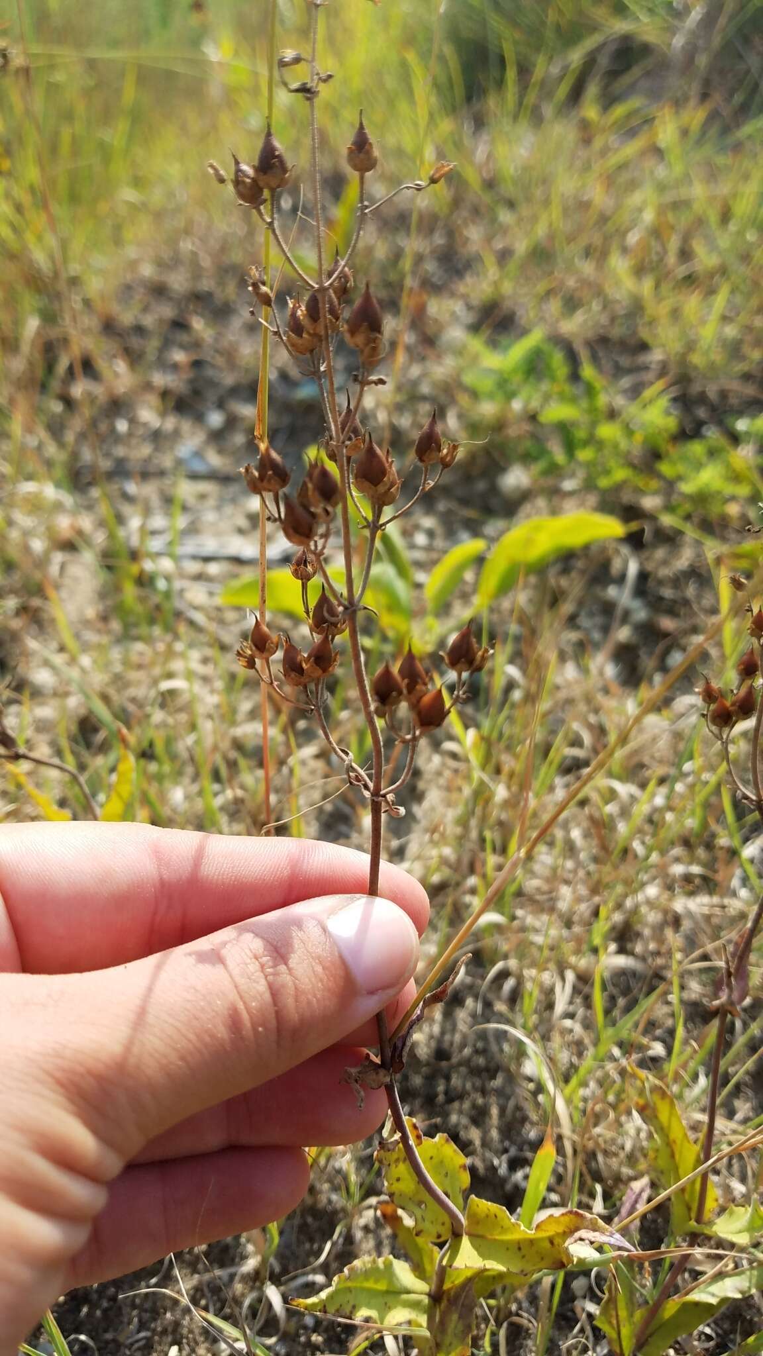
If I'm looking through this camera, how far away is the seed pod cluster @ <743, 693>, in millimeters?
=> 198
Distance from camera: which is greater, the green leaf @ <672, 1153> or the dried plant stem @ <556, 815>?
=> green leaf
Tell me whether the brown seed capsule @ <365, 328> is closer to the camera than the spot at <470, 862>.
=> Yes
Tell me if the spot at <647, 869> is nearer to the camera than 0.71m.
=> Yes
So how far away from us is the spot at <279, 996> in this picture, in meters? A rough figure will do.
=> 0.20
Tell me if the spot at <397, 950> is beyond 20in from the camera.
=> No
